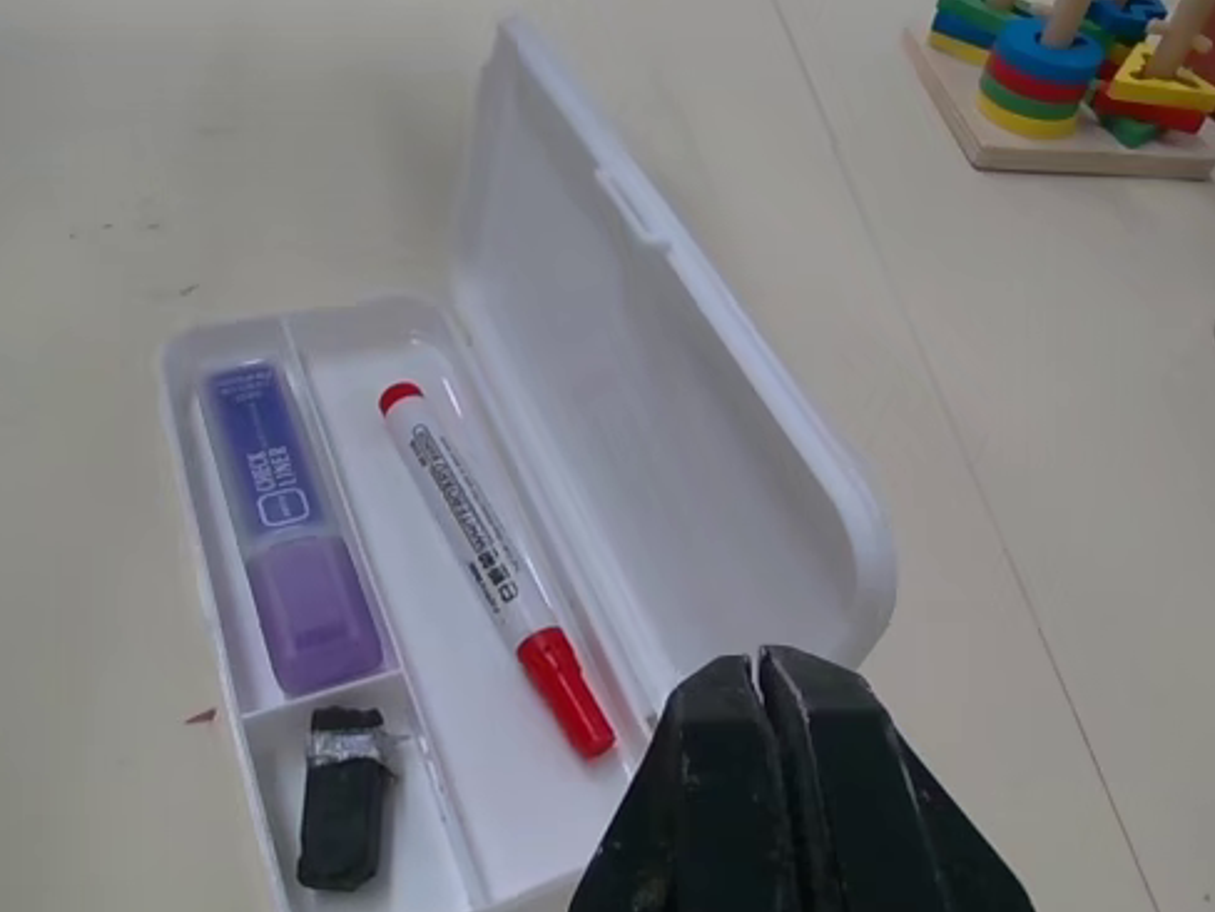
Would the purple marker @ (314, 614) be narrow enough to fit between fingers spread 10 mm apart? True or false? false
In the wrist camera's frame, what's the left/right, up/down and forward/back translation from the purple marker @ (314, 614) to the red marker @ (504, 576)? I need it in millimetres. Positive means right and up and forward. +45, +10, +18
